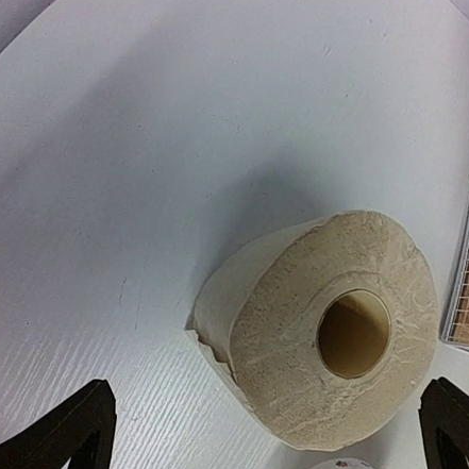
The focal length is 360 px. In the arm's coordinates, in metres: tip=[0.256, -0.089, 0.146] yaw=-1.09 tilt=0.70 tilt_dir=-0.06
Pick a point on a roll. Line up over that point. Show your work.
Roll: at (316, 321)
Going straight down, the gripper lands at: (224, 368)
Offset right in the picture ~ 0.039 m
Offset up in the picture ~ 0.017 m
Picture right, in the arm's axes = (cos(yaw), sin(yaw)) = (cos(-1.09), sin(-1.09)) = (0.462, -0.887)
Picture up, in the arm's axes = (-sin(yaw), cos(yaw)) = (0.887, 0.462)
Move = offset right * picture right + offset up * picture up = 0.039 * (0.462, -0.887) + 0.017 * (0.887, 0.462) = (0.033, -0.027) m
Target = tip + move = (0.256, -0.089) + (0.033, -0.027) = (0.289, -0.116) m
Length of the move = sqrt(0.033**2 + (-0.027)**2) = 0.043 m
Lined up before moving (within 0.02 m)? 0.043 >= 0.02, so no
